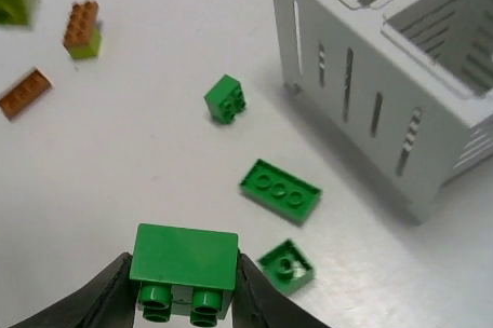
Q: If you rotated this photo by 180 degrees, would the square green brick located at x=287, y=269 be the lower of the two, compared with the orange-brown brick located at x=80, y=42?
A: no
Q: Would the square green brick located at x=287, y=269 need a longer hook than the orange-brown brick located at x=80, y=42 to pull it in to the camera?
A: no
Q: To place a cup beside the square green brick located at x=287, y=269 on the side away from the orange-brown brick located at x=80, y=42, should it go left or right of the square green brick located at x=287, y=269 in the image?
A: right
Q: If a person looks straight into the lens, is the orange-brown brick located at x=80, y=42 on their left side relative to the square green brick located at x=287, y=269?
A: no
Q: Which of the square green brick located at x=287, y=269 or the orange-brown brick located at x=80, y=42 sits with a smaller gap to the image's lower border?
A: the square green brick
